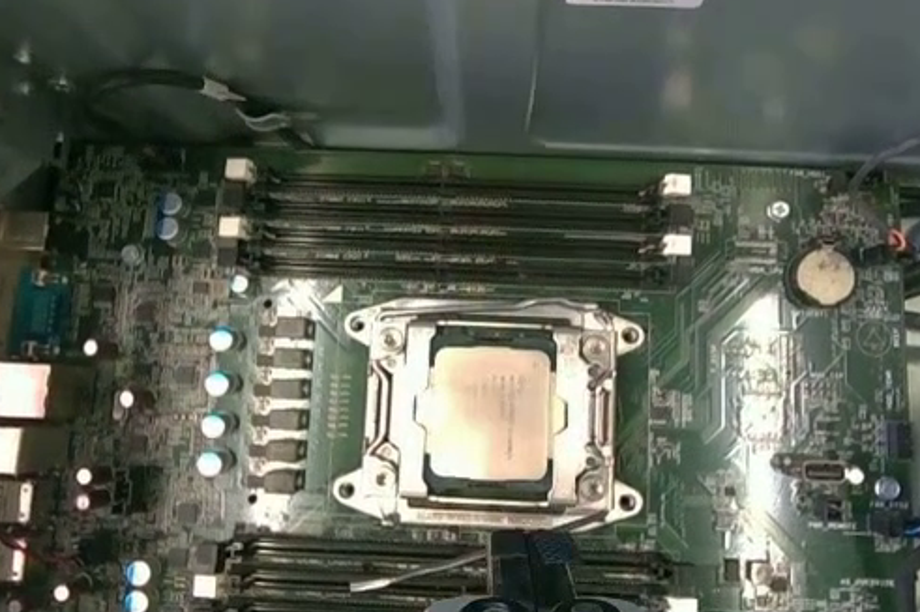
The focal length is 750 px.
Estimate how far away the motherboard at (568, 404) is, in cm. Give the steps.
Real size ≈ 29.2 cm
Endpoints: (69, 431), (903, 387)
Size in the image = √((903 - 69)² + (431 - 387)²) = 835 px
Distance = focal length · real size / size in the image = 750 · 29.2 / 835 = 26.2 cm
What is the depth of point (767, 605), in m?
0.247
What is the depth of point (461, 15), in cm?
17.7
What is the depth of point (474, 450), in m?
0.248
